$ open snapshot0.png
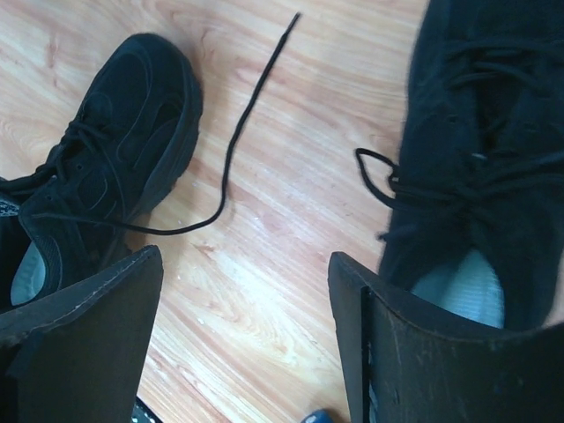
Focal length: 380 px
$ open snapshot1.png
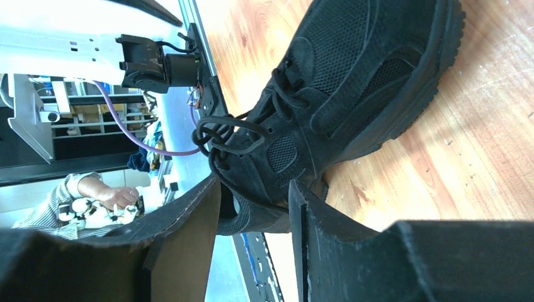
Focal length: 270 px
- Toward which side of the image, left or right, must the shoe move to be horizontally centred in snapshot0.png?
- Left
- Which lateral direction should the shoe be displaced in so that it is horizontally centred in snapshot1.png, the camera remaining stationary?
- Left
